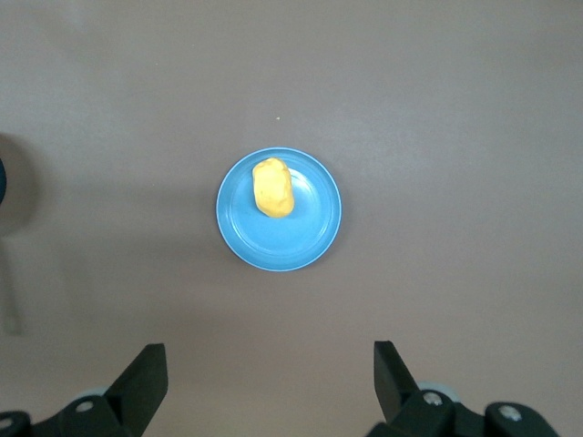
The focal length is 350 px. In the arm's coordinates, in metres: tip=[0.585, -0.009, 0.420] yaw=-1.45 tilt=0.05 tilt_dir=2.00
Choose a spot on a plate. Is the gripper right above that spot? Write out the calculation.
Plate: at (309, 227)
Going straight down, the gripper lands at: (297, 223)
Offset right in the image ≈ 0.019 m
Offset up in the image ≈ -0.006 m
Image right, in the arm's axes = (cos(yaw), sin(yaw)) = (cos(-1.45), sin(-1.45)) = (0.121, -0.993)
Image up, in the arm's axes = (-sin(yaw), cos(yaw)) = (0.993, 0.121)
Move = offset right × image right + offset up × image up = 0.019 × (0.121, -0.993) + (-0.006) × (0.993, 0.121) = (-0.004, -0.020) m
Goal = tip + move = (0.585, -0.009) + (-0.004, -0.020) = (0.581, -0.029) m
Length of the move = √((-0.004)² + (-0.020)²) = 0.02040 m
Lined up (within 0.02 m)? 0.02040 ≥ 0.02, so no
